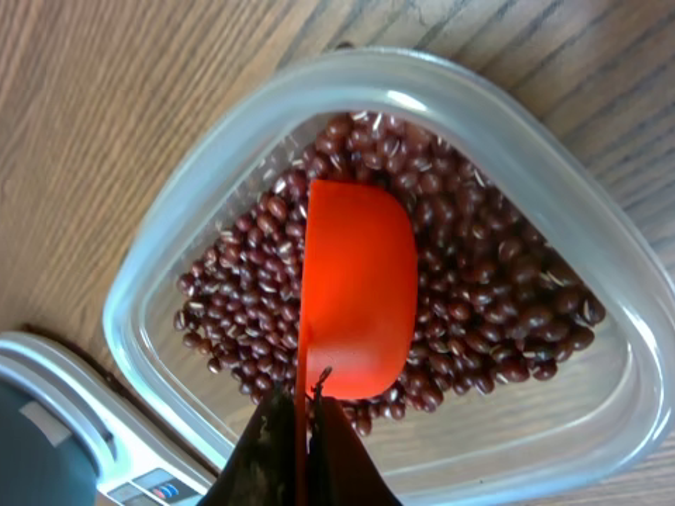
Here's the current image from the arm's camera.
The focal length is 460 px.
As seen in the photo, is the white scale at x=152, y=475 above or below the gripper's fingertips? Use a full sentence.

The white scale at x=152, y=475 appears below the gripper's fingertips in the photo.

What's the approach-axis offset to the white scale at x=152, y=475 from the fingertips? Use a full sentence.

In the gripper's forward direction, the gap from the tips to the white scale measures 17.9 centimeters.

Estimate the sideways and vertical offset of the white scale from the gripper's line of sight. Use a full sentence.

To face the white scale head-on, the hand should translate 12.7 centimeters to the left and 23.8 centimeters down.

